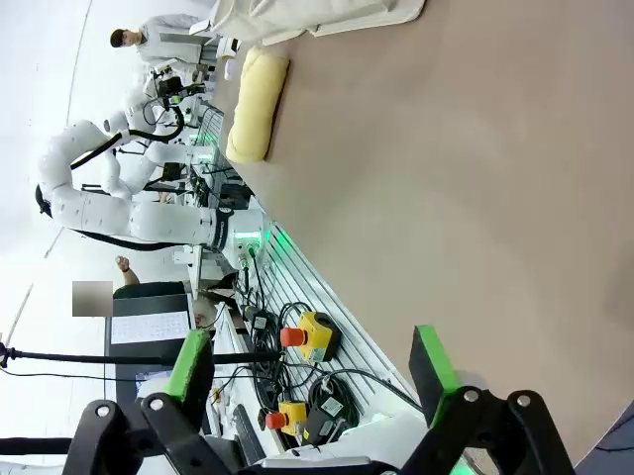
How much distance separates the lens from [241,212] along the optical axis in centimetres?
107.3

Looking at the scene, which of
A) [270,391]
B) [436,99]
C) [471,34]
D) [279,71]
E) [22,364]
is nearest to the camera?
[471,34]

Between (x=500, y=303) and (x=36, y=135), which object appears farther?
(x=36, y=135)

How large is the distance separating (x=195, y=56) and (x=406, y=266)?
115.03 inches

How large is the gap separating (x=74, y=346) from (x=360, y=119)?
389.9 cm

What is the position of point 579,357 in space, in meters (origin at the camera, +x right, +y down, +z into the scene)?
(0.156, 0.068, 0.168)

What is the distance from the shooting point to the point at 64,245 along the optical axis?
420.3 centimetres

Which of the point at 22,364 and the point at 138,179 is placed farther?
the point at 22,364

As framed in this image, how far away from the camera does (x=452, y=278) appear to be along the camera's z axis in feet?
0.882

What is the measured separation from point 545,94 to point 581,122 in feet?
0.115

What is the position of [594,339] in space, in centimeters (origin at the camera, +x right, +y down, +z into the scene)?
(16.2, 5.6, 16.2)

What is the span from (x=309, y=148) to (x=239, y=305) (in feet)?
2.969

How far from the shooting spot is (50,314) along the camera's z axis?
10.571 feet

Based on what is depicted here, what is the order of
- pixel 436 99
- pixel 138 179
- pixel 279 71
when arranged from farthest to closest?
pixel 138 179
pixel 279 71
pixel 436 99

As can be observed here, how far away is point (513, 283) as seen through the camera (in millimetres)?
219

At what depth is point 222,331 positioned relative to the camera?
1443 millimetres

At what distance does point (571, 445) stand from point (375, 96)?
372 millimetres

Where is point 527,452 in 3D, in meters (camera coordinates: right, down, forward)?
(0.060, 0.060, 0.078)

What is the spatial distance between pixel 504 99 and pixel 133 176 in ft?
6.697

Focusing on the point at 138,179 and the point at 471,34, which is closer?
the point at 471,34

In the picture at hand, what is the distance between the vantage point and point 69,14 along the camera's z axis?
10.121 feet

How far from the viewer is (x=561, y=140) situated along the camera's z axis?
18.7cm

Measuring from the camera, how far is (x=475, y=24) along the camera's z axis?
0.800 feet
